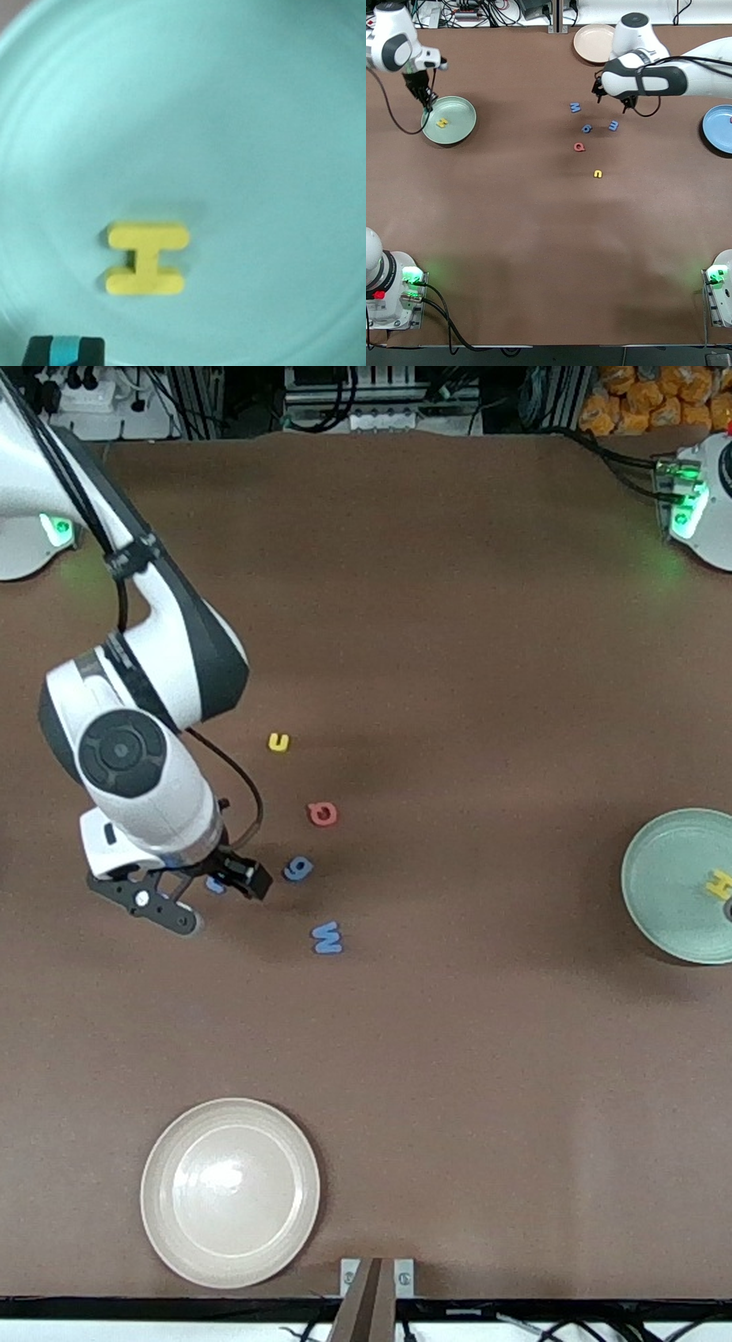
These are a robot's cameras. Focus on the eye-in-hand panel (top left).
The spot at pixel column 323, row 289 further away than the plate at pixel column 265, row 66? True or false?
true
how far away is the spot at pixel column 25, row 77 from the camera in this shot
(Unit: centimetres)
17.1 cm
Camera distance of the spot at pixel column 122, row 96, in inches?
7.5 in
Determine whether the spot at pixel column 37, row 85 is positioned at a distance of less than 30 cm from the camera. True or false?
true
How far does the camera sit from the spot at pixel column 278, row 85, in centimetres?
20.2 cm
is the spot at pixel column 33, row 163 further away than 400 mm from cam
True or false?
false
